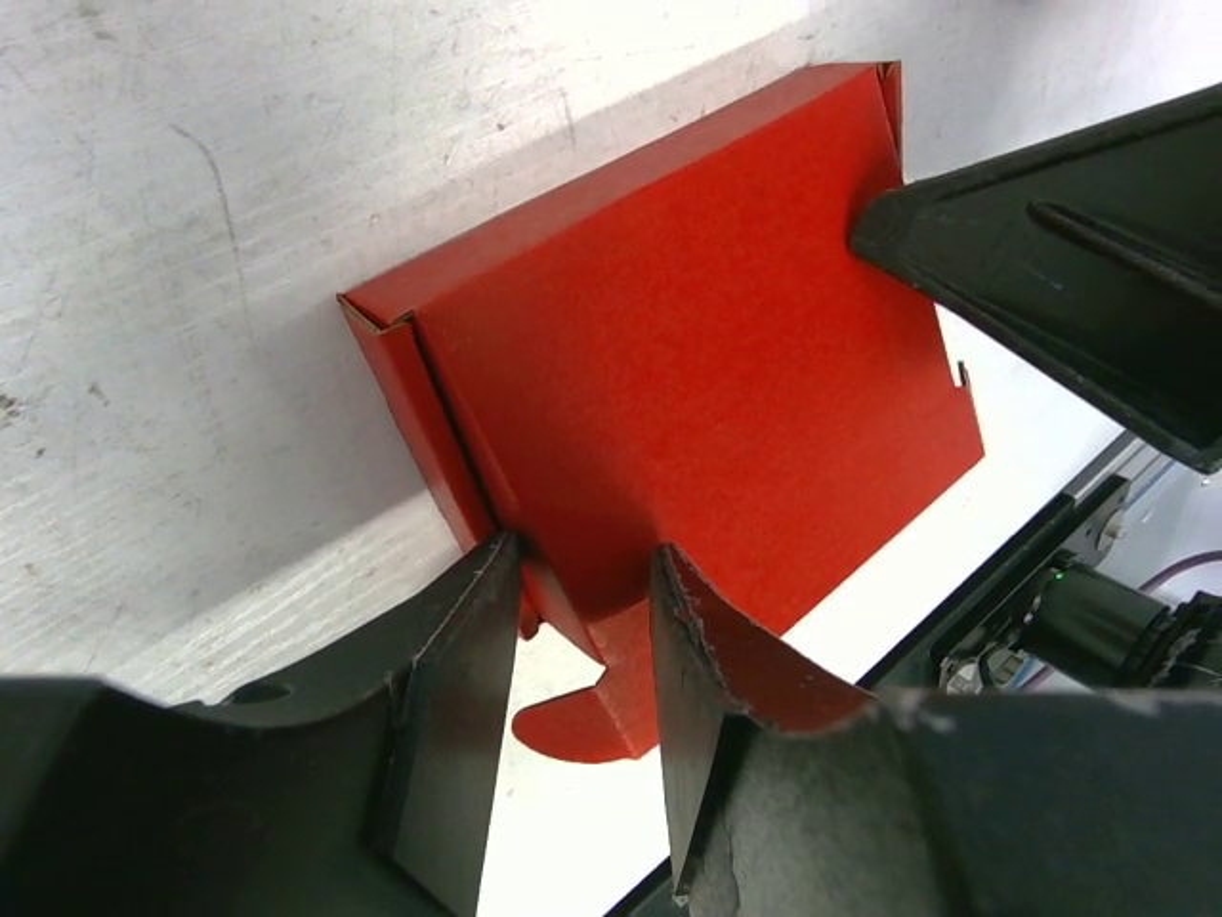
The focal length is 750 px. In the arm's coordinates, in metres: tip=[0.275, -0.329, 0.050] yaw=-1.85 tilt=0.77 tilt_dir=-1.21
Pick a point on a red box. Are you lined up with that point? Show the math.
Red box: at (659, 354)
Going straight down, the gripper lands at: (581, 553)
Gap right in the picture ≈ 0.021 m
Gap up in the picture ≈ 0.036 m
Picture right, in the arm's axes = (cos(yaw), sin(yaw)) = (cos(-1.85), sin(-1.85)) = (-0.276, -0.961)
Picture up, in the arm's axes = (-sin(yaw), cos(yaw)) = (0.961, -0.276)
Move = gap right * picture right + gap up * picture up = 0.021 * (-0.276, -0.961) + 0.036 * (0.961, -0.276) = (0.029, -0.030) m
Goal = tip + move = (0.275, -0.329) + (0.029, -0.030) = (0.304, -0.359) m
Length of the move = sqrt(0.029^2 + (-0.030)^2) = 0.042 m
Lined up (within 0.02 m)? 0.042 >= 0.02, so no
